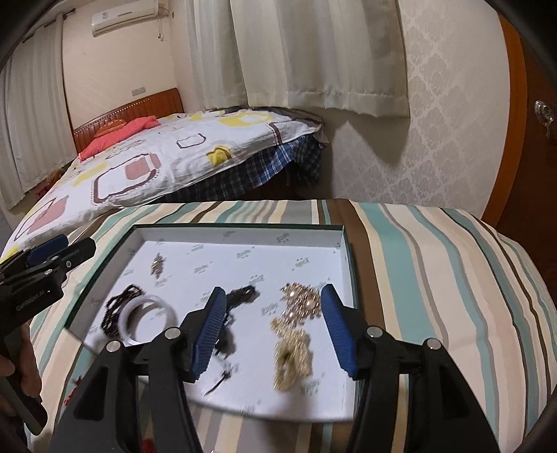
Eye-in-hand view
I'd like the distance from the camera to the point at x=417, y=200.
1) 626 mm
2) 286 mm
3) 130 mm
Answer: 1) 626 mm
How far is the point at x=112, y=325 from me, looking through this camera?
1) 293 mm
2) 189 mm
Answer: 2) 189 mm
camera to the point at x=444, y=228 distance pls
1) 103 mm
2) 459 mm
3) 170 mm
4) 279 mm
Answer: 4) 279 mm
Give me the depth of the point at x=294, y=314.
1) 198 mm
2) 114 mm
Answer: 1) 198 mm
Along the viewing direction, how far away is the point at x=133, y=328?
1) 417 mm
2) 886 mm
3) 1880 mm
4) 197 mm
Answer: 4) 197 mm
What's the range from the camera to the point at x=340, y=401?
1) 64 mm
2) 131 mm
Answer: 2) 131 mm
